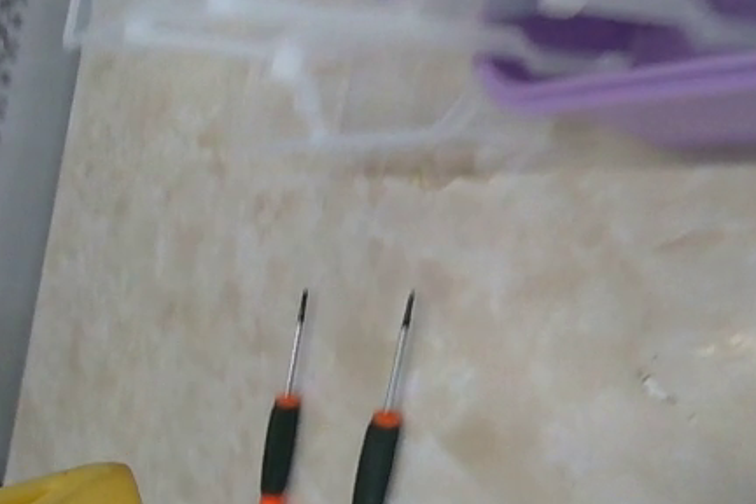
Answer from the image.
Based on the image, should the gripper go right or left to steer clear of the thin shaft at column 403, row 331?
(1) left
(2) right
2
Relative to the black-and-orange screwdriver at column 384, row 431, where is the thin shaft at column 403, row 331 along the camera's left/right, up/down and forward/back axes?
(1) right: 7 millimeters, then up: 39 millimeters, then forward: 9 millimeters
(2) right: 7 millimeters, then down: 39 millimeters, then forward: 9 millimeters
1
